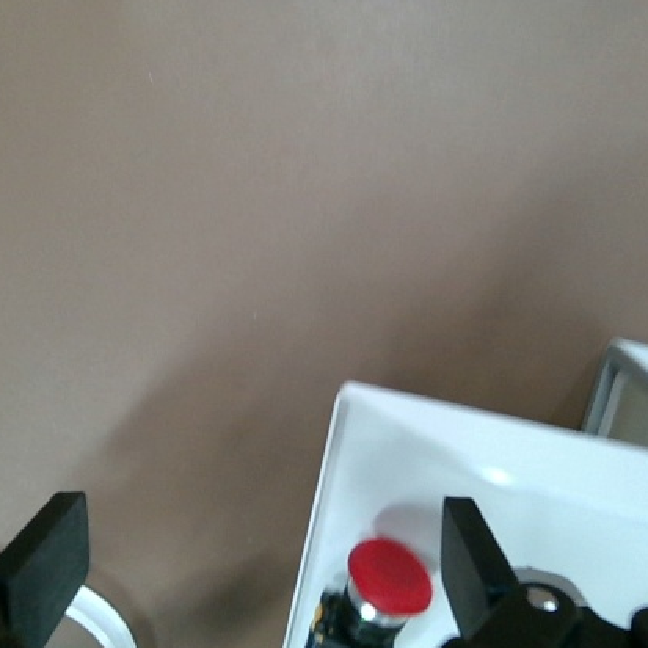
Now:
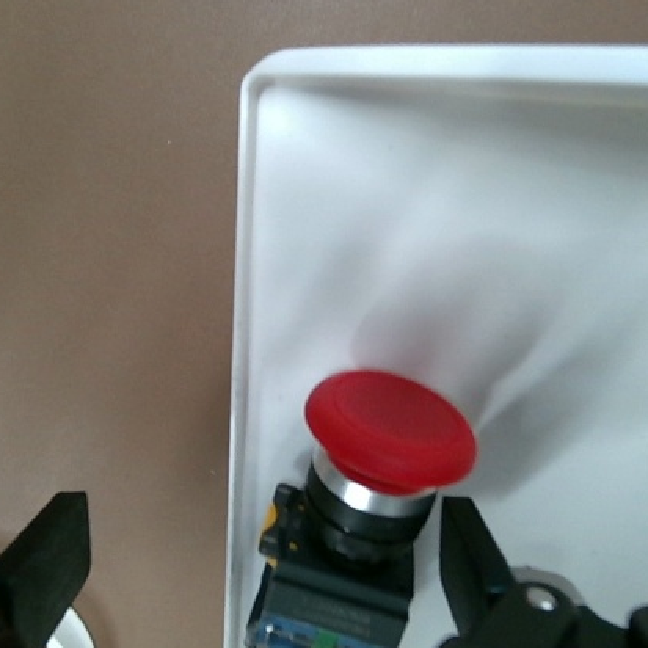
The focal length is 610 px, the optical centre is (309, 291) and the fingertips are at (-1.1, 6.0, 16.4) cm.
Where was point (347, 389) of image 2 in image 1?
[370, 550]
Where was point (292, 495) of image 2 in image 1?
[331, 598]
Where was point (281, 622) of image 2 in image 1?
out of view
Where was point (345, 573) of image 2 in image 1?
out of view
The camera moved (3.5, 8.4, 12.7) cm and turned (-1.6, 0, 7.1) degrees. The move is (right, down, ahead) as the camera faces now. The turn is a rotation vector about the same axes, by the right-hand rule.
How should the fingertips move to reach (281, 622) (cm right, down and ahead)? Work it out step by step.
Same point in image 1: out of view, so can't triangulate
Depth by eye: about 14.5 cm
Right of the camera = (x - centre x) * depth / focal length = (281 - 309) * 14.5 / 610 = -0.7 cm
Down from the camera = (y - centre y) * depth / focal length = (622 - 291) * 14.5 / 610 = 7.9 cm
Offset = (right, down, depth) - fingertips = (-0.7, 7.9, 14.5) - (-1.1, 6.0, 16.4) = (0.4, 1.9, -1.9) cm
Would closing now pinch that exact spot? maybe
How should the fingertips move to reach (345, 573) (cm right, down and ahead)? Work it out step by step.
Same point in image 1: out of view, so can't triangulate
Depth by eye: about 14.5 cm
Right of the camera = (x - centre x) * depth / focal length = (345 - 309) * 14.5 / 610 = 0.9 cm
Down from the camera = (y - centre y) * depth / focal length = (573 - 291) * 14.5 / 610 = 6.7 cm
Offset = (right, down, depth) - fingertips = (0.9, 6.7, 14.5) - (-1.1, 6.0, 16.4) = (2.0, 0.7, -1.9) cm
Would closing now pinch that exact spot? yes
